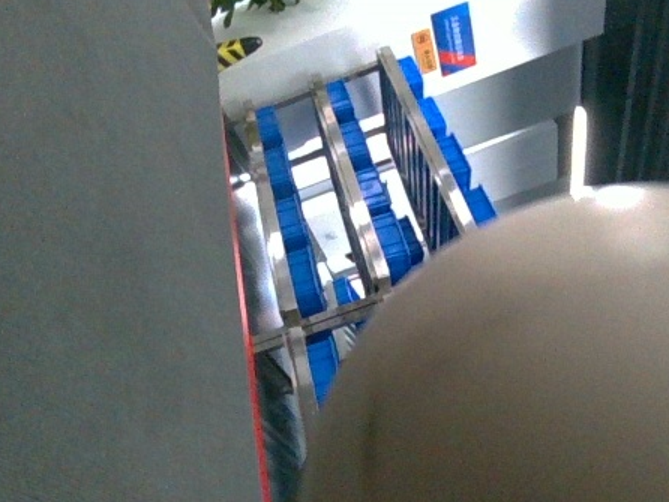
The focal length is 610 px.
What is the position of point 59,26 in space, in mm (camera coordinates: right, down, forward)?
(-274, -225, 611)

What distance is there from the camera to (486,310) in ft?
0.26

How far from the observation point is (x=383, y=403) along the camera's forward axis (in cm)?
8.4

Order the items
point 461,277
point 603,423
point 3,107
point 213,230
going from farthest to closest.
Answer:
point 213,230
point 3,107
point 461,277
point 603,423

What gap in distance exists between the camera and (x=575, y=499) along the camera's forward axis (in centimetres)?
6.5

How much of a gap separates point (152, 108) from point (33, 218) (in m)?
0.39

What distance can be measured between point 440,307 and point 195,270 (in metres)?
0.68

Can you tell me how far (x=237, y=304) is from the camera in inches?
33.61

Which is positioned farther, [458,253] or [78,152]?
[78,152]

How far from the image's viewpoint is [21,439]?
1.140 ft

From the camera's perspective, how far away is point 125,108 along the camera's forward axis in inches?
27.71

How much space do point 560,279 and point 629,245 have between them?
0.41 inches

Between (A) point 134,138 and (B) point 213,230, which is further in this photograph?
(B) point 213,230

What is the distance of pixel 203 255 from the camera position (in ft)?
2.59

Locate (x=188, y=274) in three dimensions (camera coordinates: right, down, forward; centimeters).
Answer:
(-17.1, 2.8, 71.1)

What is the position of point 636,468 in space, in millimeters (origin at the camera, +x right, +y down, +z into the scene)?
(33, 24, 64)

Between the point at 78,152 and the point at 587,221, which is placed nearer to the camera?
the point at 587,221

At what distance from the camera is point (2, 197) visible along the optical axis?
0.42 m

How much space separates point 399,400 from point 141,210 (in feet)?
2.00

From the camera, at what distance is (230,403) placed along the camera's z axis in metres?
0.69

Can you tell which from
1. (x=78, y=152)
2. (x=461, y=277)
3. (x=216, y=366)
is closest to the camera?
(x=461, y=277)

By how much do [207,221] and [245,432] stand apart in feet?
1.00
